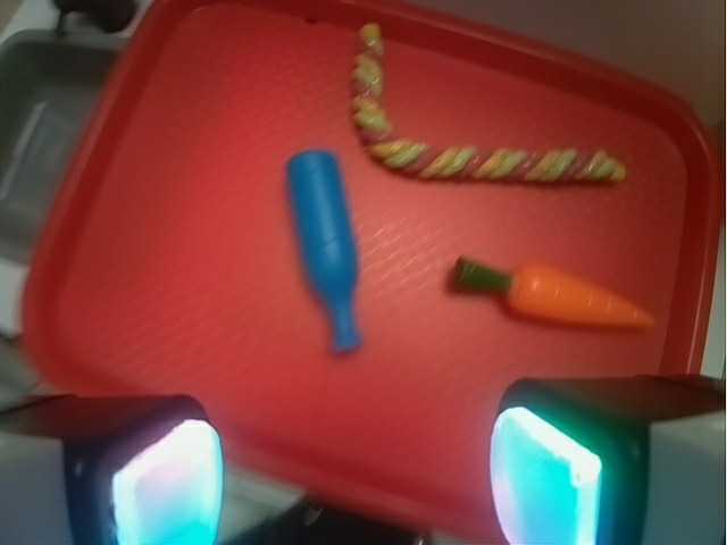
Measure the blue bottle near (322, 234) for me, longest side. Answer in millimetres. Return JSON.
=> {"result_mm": 109}
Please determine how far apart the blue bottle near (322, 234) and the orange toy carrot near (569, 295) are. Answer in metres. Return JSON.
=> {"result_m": 0.144}
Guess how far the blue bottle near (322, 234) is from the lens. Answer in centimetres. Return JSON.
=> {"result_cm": 19.8}
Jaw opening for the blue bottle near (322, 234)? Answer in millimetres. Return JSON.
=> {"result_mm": 30}
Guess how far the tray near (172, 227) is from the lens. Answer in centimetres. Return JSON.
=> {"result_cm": 23.6}
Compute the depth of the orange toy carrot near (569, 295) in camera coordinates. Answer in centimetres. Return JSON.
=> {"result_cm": 20.8}
